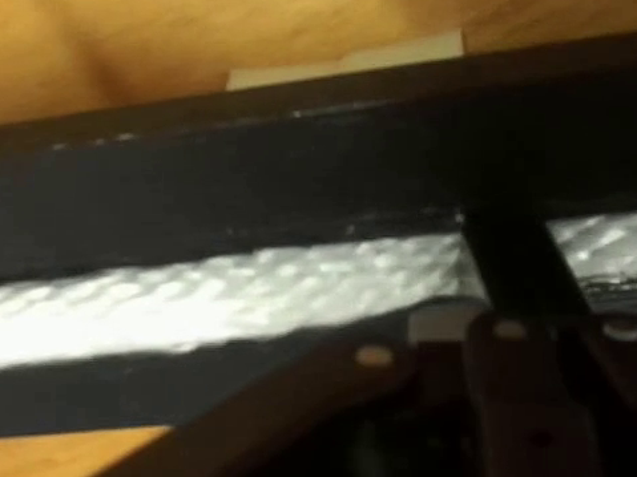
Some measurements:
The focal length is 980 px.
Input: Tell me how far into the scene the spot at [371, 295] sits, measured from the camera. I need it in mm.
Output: Approx. 177 millimeters
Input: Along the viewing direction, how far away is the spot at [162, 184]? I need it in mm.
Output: Approx. 170 millimeters
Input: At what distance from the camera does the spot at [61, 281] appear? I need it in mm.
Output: Approx. 186 millimeters
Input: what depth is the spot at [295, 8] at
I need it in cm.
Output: Approx. 20.9 centimeters
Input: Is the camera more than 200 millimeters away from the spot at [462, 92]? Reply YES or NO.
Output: NO
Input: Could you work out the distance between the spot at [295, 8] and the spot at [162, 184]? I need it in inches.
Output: Approx. 2.4 inches
